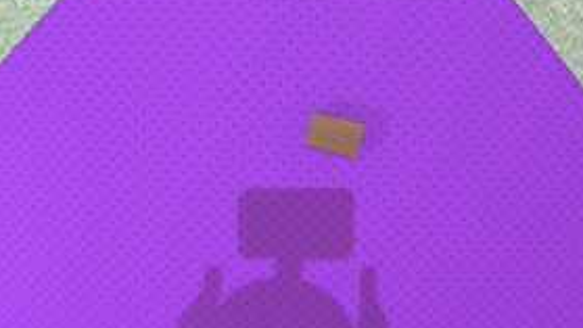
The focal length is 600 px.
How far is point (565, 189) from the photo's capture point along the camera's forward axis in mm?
412

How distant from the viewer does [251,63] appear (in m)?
0.404

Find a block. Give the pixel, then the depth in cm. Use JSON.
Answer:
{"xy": [333, 134], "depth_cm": 39.5}

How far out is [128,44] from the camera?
405 mm

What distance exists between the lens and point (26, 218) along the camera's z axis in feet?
1.406

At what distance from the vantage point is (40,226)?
429 millimetres

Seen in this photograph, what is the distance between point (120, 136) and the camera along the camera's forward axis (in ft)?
1.363

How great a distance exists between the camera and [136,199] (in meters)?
0.423
